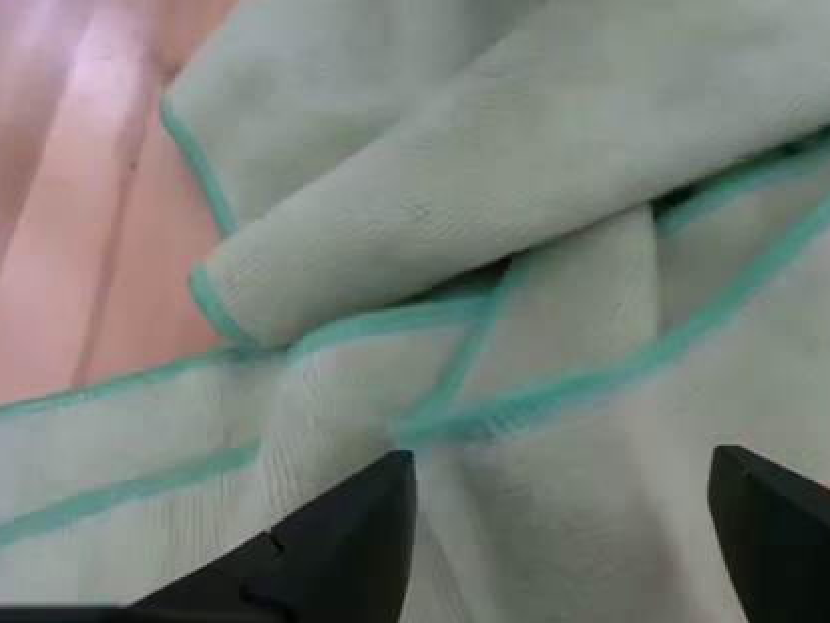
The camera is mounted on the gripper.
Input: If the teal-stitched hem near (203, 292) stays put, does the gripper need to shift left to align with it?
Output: Yes.
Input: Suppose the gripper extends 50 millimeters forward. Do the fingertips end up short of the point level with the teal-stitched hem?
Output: Yes.
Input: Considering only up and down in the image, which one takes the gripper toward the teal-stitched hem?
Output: Up.
